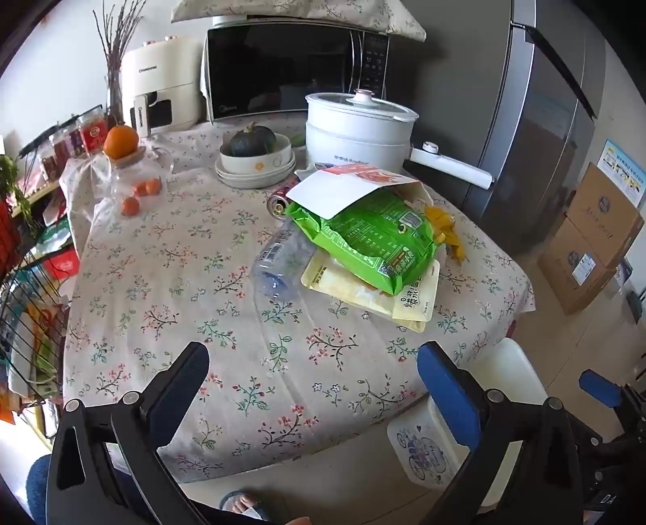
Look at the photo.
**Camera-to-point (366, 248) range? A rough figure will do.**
Roughly 10 inches.

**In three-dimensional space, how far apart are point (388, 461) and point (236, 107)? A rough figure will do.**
Roughly 34 inches.

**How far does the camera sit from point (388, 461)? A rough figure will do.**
Close to 16 inches.

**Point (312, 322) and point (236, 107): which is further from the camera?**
Point (236, 107) is the more distant one.

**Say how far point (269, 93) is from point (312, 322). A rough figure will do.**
I get 21 inches.

